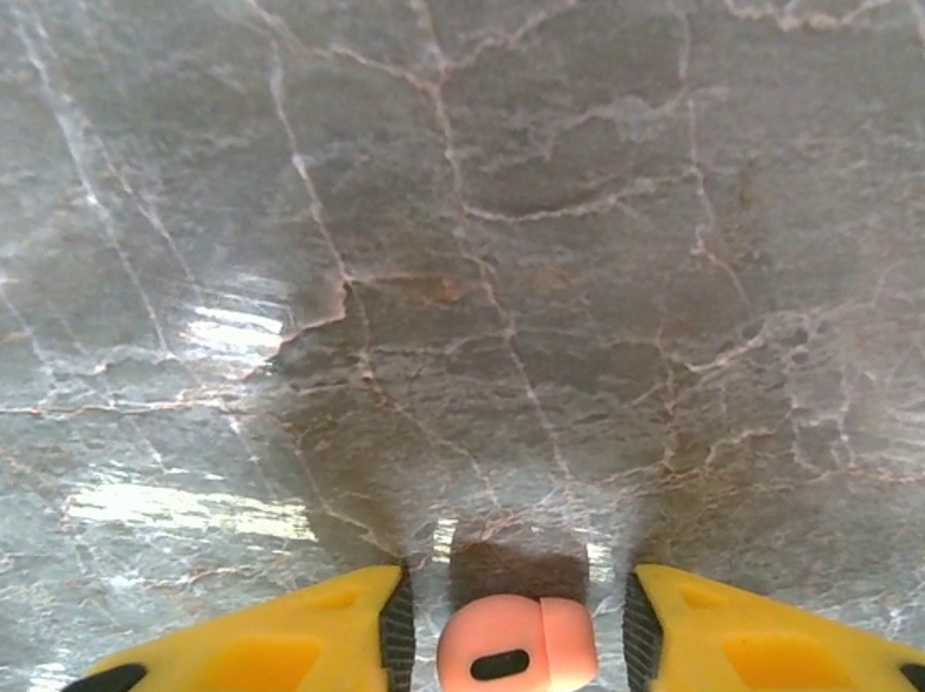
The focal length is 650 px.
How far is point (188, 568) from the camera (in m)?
0.092
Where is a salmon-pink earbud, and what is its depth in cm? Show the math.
Position in the image: (513, 651)
Endpoints: (454, 614), (570, 691)
Size in the image = √((570 − 454)² + (691 − 614)²) = 139 px
Real size ≈ 1.9 cm
Depth = focal length × real size / size in the image = 650 × 1.9 / 139 = 8.9 cm
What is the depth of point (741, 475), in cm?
8.0
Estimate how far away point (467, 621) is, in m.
0.088
